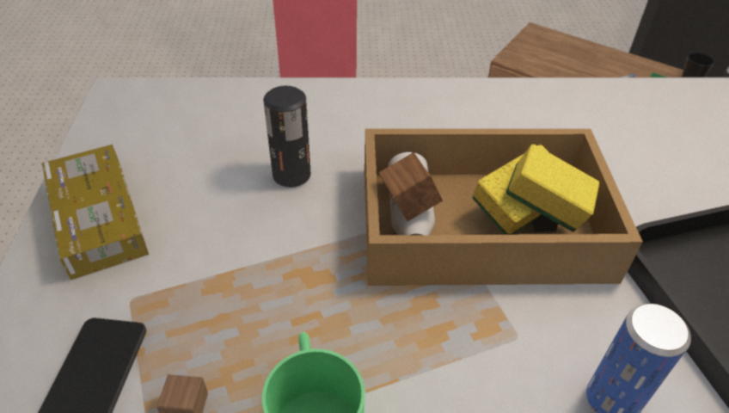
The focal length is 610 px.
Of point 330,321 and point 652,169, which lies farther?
point 652,169

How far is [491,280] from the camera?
0.709 meters

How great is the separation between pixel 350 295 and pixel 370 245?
7.6cm

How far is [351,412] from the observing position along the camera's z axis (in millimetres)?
597

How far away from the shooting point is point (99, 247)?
0.696 m

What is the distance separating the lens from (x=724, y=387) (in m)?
0.611

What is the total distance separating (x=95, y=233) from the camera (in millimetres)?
709

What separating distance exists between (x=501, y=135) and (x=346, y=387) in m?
0.394

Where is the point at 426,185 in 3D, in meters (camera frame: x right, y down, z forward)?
(0.070, -0.024, 0.683)

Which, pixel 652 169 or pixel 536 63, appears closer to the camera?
pixel 652 169

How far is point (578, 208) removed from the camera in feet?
2.246

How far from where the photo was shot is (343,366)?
22.06 inches

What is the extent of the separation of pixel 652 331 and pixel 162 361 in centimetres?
47.5

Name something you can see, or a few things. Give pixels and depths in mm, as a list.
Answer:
- mug [314, 383]: 599 mm
- cube [411, 186]: 677 mm
- can [638, 360]: 521 mm

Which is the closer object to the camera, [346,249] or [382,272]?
[382,272]

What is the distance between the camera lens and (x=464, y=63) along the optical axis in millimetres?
2791

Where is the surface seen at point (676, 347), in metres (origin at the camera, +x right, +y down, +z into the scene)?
(0.259, 0.117, 0.505)

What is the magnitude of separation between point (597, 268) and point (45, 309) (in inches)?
24.68
